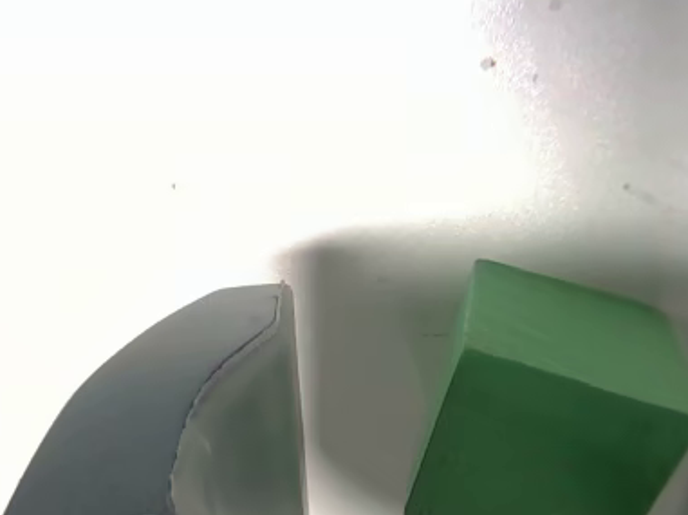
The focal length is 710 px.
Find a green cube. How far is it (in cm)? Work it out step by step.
Pixel: (566, 423)
Edge pixels: (447, 392), (679, 459)
Apparent size = sqrt((679 - 447)**2 + (459 - 392)**2) = 241 px
Physical size ~ 3.9 cm
Distance = focal length * physical size / apparent size = 710 * 3.9 / 241 = 11.5 cm
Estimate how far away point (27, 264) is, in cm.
18.1
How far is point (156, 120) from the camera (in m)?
0.151
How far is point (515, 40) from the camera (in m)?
0.125
